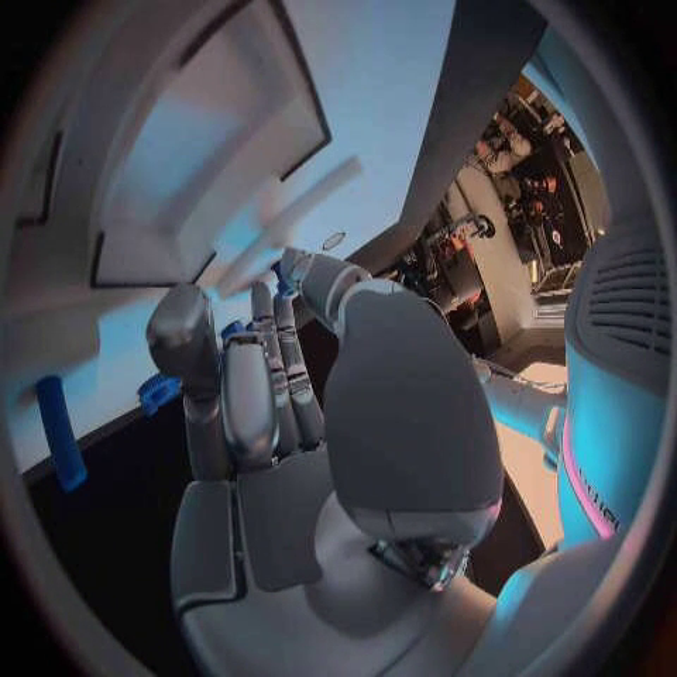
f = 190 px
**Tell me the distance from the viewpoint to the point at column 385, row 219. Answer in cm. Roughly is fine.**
20 cm.

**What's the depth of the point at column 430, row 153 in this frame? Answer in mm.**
115 mm.

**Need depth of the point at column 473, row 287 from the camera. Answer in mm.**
1154 mm.

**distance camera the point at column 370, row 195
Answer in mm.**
130 mm.

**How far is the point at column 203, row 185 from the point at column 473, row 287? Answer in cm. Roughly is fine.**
156 cm.

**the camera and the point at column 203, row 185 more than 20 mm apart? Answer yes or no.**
Yes.

